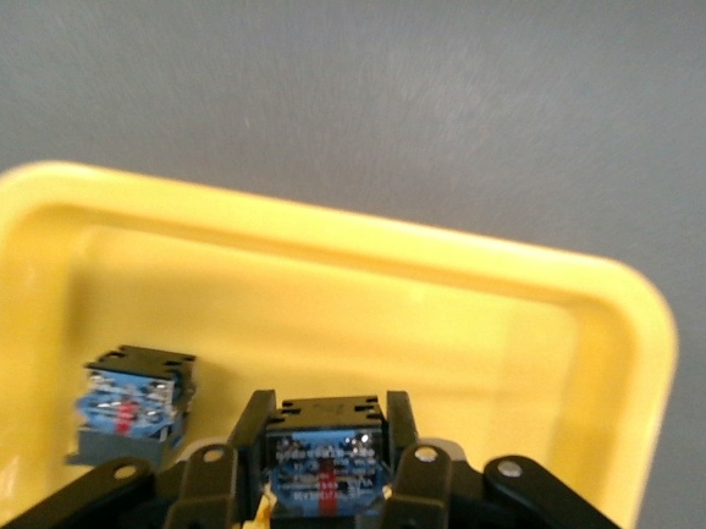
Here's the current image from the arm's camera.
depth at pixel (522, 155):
8 in
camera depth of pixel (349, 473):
5 in
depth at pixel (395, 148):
8 in
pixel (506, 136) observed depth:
8 in
